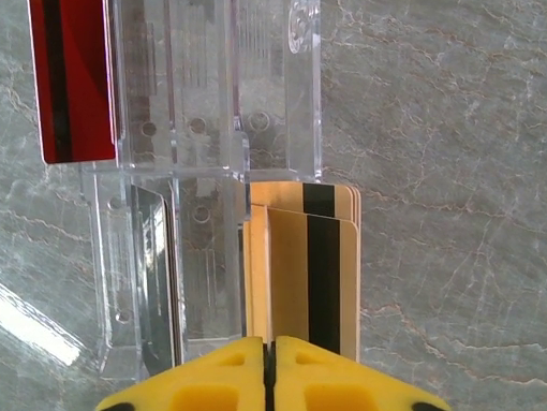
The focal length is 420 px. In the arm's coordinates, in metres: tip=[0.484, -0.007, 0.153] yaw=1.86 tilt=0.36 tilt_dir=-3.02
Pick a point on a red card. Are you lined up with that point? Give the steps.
Red card: pixel (73, 62)
Spot straight below the gripper: (257, 239)
Error right in the image: about -0.078 m
Error up in the image: about 0.084 m
Image right, in the arm's axes = (cos(yaw), sin(yaw)) = (cos(1.86), sin(1.86)) = (-0.285, 0.958)
Image up, in the arm's axes = (-sin(yaw), cos(yaw)) = (-0.958, -0.285)
Move = error right * image right + error up * image up = -0.078 * (-0.285, 0.958) + 0.084 * (-0.958, -0.285) = (-0.058, -0.099) m
Target = tip + move = (0.484, -0.007) + (-0.058, -0.099) = (0.426, -0.106) m
Distance to move = sqrt((-0.058)^2 + (-0.099)^2) = 0.115 m
Lined up (within 0.02 m)? 0.115 >= 0.02, so no
